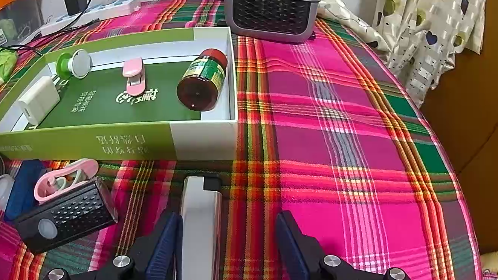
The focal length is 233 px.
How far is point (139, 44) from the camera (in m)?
0.217
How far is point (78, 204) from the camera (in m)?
0.104
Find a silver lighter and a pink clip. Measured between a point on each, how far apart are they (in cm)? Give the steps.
Silver lighter: pixel (200, 244), depth: about 10.9 cm
Pink clip: pixel (66, 182), depth: about 12.3 cm
Difference across the image: about 9.3 cm
Depth difference = 12.3 - 10.9 = 1.4 cm
Total distance = sqrt(difference across the image^2 + depth difference^2) = sqrt(9.3^2 + 1.4^2) = 9.4 cm
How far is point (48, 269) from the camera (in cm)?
9.9
